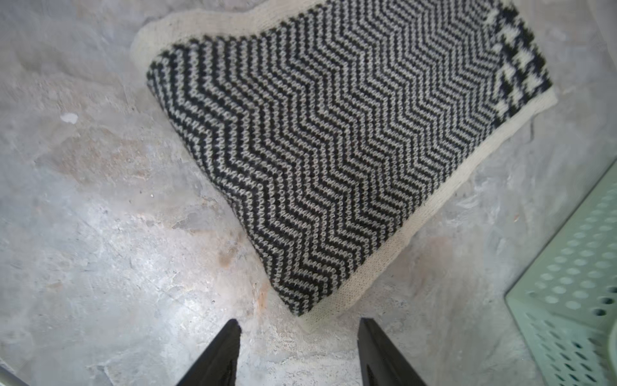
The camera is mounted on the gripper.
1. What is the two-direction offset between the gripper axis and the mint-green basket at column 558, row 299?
25.7 cm to the right / 9.5 cm down
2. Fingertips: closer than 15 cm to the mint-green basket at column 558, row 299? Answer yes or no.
no
